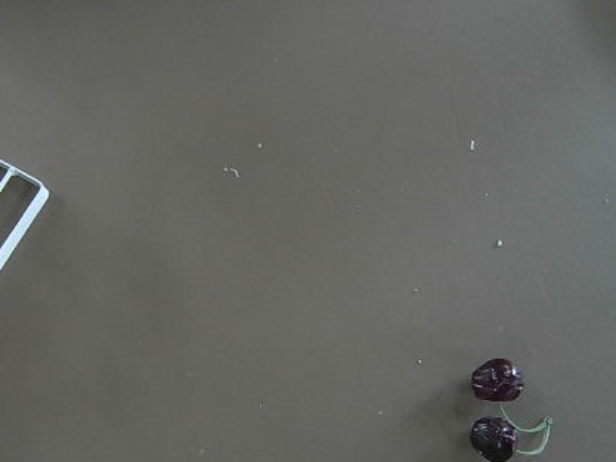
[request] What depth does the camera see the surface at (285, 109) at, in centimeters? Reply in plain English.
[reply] The depth of the surface at (285, 109) is 48.8 cm.
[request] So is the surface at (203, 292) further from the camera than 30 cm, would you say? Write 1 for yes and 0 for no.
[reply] 1
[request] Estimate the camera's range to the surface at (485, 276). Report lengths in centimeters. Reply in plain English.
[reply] The surface at (485, 276) sits 46.1 cm from the camera.
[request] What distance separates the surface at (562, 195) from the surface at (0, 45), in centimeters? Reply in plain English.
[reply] Measured in 3D, the distance from the surface at (562, 195) to the surface at (0, 45) is 41.0 cm.
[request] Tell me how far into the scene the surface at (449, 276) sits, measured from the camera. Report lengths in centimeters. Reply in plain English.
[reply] The camera is separated from the surface at (449, 276) by 46.0 cm.
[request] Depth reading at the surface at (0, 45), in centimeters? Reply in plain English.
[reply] The range from the camera to the surface at (0, 45) is 48.8 cm.
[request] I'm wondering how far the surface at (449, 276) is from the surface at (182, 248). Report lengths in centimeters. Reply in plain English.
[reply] distance from the surface at (182, 248) to the surface at (449, 276) is roughly 17.7 cm
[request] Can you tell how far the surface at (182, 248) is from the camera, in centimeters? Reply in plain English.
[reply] The range from the camera to the surface at (182, 248) is 45.3 cm.
